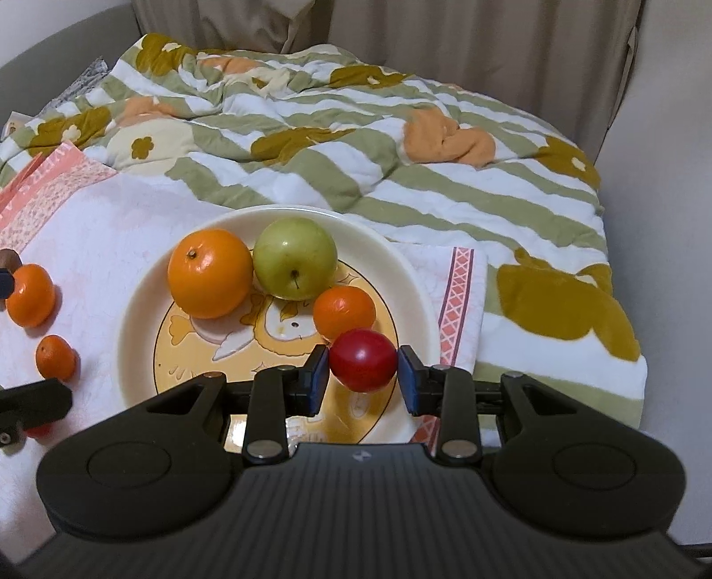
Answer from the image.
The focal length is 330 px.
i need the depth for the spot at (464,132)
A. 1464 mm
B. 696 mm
B
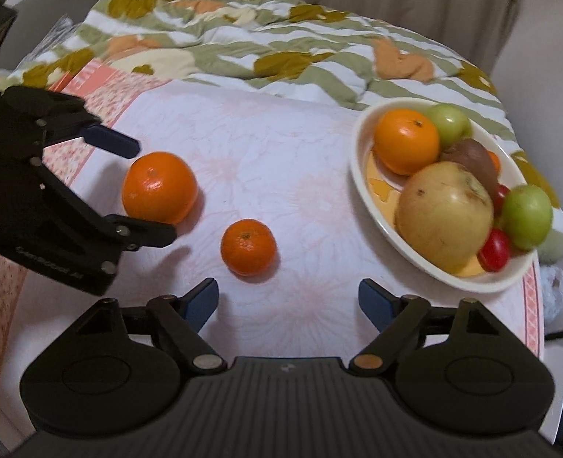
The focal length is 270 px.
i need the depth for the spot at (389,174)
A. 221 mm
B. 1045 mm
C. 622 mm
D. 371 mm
A
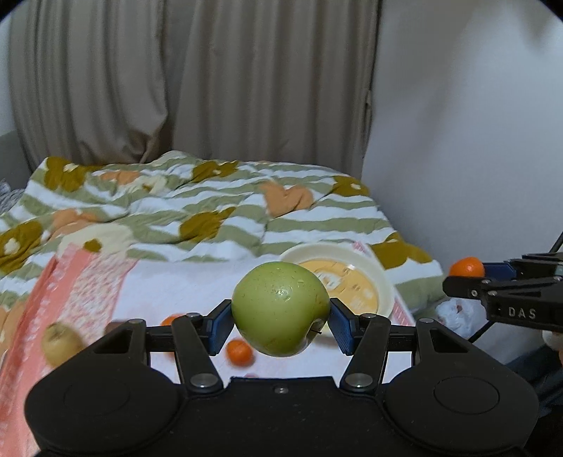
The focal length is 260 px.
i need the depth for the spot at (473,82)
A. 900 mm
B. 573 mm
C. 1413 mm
B
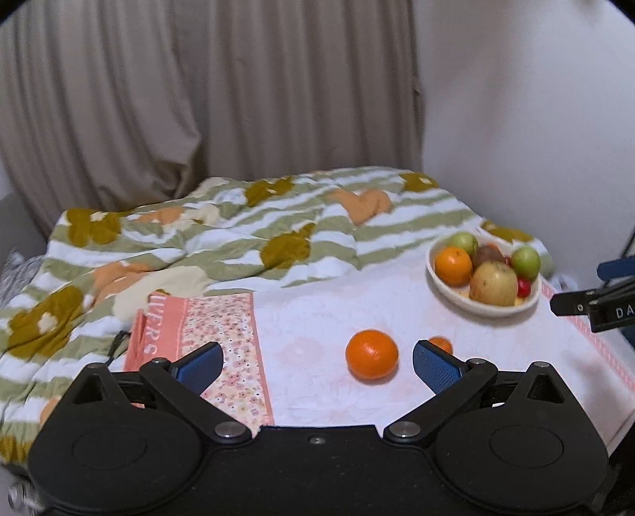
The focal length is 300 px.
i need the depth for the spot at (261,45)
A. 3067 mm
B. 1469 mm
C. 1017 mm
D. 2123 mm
C
